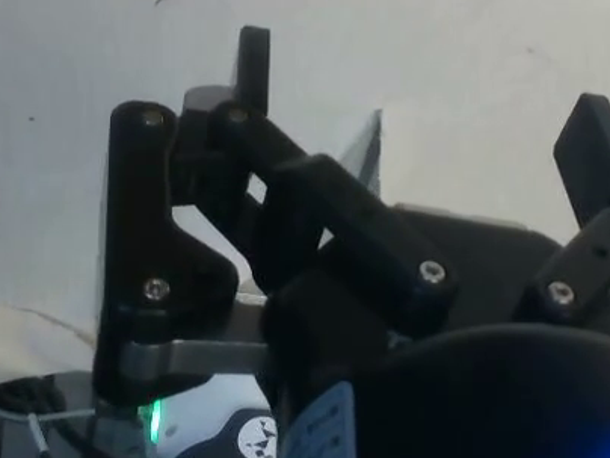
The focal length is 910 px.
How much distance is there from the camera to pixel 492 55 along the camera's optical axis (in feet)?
1.859

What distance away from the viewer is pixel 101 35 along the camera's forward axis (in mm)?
557

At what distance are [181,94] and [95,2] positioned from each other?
0.079 meters

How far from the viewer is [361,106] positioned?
59.2 centimetres

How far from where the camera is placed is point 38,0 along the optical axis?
0.541m

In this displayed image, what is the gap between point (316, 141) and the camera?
61.0cm

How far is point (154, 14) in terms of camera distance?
21.56 inches

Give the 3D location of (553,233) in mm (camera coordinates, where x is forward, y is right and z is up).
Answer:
(667, 180, -3)

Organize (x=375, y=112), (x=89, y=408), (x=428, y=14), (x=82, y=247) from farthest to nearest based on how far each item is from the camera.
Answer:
(x=89, y=408), (x=82, y=247), (x=375, y=112), (x=428, y=14)

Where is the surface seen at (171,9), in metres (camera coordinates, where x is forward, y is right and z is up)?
(0.545, -0.080, 0.131)

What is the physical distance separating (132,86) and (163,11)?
0.060 m

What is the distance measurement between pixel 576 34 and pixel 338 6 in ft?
0.478

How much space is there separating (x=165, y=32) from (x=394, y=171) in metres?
0.181

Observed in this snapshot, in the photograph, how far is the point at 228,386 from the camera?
0.647 meters

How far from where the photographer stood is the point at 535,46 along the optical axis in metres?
0.563

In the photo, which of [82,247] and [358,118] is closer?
[358,118]

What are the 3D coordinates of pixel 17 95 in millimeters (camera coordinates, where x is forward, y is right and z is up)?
(587, -184, 85)

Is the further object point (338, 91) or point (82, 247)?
point (82, 247)

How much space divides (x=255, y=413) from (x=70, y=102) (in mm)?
245

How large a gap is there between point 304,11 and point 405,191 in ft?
0.511

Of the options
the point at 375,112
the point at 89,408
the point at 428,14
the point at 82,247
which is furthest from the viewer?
the point at 89,408

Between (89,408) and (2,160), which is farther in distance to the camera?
(89,408)

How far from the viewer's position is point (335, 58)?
568 mm
